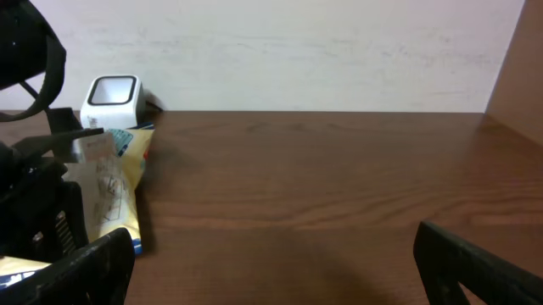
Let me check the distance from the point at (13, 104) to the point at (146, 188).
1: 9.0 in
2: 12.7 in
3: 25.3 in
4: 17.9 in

4

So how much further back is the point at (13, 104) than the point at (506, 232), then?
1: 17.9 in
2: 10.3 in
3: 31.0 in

2

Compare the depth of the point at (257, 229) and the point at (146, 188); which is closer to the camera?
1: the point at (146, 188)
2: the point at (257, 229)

2

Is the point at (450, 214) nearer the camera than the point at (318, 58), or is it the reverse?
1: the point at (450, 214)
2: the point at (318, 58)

1

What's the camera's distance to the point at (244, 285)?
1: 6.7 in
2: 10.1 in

2

